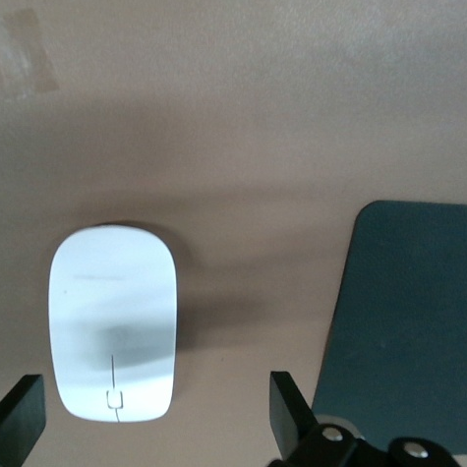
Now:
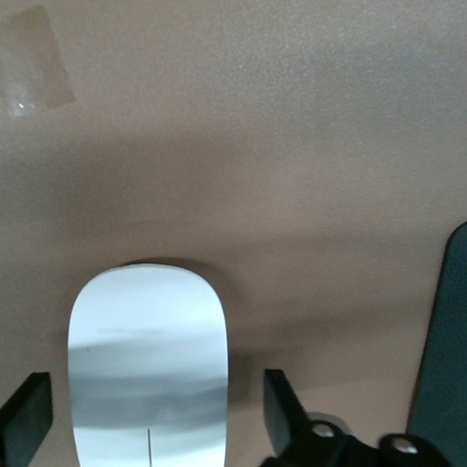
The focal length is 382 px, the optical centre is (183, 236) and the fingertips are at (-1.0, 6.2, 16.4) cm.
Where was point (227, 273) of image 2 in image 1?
[180, 235]
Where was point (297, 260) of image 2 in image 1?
[237, 227]
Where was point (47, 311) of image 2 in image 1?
[32, 261]
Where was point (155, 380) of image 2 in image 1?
[118, 319]
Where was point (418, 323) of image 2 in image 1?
[332, 283]
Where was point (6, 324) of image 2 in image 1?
out of view
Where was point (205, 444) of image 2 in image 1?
[157, 374]
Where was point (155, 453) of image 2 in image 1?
[117, 378]
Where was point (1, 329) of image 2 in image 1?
out of view
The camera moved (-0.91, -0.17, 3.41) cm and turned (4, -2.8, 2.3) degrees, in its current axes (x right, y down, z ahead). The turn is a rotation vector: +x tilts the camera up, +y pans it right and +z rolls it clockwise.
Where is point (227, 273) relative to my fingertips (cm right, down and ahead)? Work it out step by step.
Match in image 1: (180, 235)
Lens distortion: small
Without the rotation = (180, 235) rotated by (-4, 2.8, -2.3) degrees = (199, 261)
Parallax in x = 199 - 227 = -28 px
Pixels from centre = 199 - 183 = 16 px
Depth = (focal length * move right - pixels from centre * move ahead) / parallax = (382 * (-0.91) - 16 * 3.41) / (-28) = (-347.62 - 54.56) / (-28) = -402.18 / (-28) = 14.4 cm
Right of the camera = (x - centre x) * depth / focal length = (227 - 183) * 14.4 / 382 = 1.7 cm
Down from the camera = (y - centre y) * depth / focal length = (273 - 236) * 14.4 / 382 = 1.4 cm
From the fingertips = (right, down, depth) - fingertips = (1.7, 1.4, 14.4) - (-1.0, 6.2, 16.4) = (2.7, -4.8, -2.0) cm
Between the fingers? no
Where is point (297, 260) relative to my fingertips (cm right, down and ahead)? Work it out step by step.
Match in image 1: (237, 227)
Lens distortion: small
Without the rotation = (237, 227) rotated by (-4, 2.8, -2.3) degrees = (256, 251)
Parallax in x = 256 - 297 = -41 px
Pixels from centre = 256 - 183 = 73 px
Depth = (focal length * move right - pixels from centre * move ahead) / parallax = (382 * (-0.91) - 73 * 3.41) / (-41) = (-347.62 - 248.93) / (-41) = -596.55 / (-41) = 14.5 cm
Right of the camera = (x - centre x) * depth / focal length = (297 - 183) * 14.5 / 382 = 4.3 cm
Down from the camera = (y - centre y) * depth / focal length = (260 - 236) * 14.5 / 382 = 0.9 cm
From the fingertips = (right, down, depth) - fingertips = (4.3, 0.9, 14.5) - (-1.0, 6.2, 16.4) = (5.3, -5.3, -1.9) cm
Between the fingers? no
